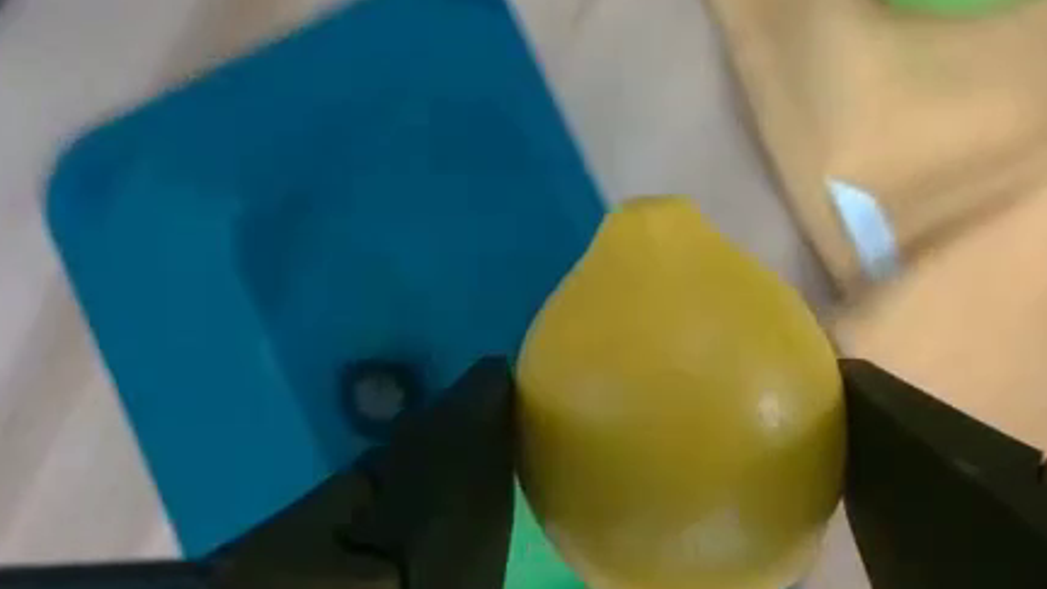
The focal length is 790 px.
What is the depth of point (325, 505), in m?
0.065
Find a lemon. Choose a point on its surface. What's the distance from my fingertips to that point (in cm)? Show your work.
Where the fingertips would meet: pixel (696, 395), depth ≈ 10.9 cm
Lemon: pixel (679, 386), depth ≈ 8.7 cm
Ahead = object depth − fingertip depth = 8.7 − 10.9 = -2.2 cm
Right of the fingertips ≈ -0.4 cm
Down from the fingertips ≈ -0.5 cm
Distance = √(ahead² + right² + down²) = √((-2.2)² + (-0.4)² + (-0.5)²) = 2.3 cm
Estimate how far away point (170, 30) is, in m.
0.262
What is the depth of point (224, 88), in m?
0.203
